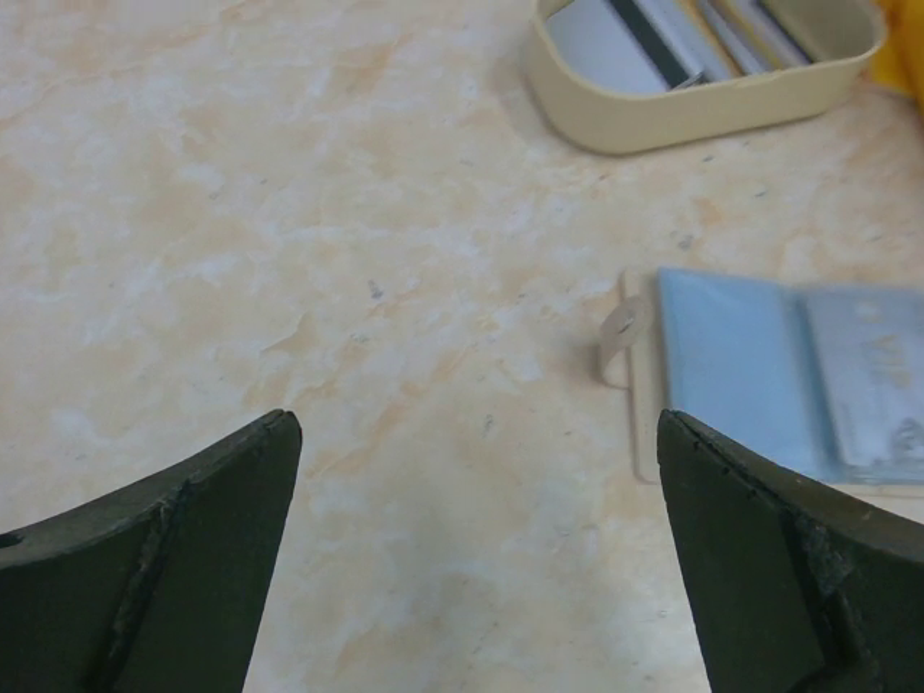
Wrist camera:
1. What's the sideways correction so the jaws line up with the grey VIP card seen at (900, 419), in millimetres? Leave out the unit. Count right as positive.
180
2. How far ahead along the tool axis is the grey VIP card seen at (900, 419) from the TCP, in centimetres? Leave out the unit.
6.4
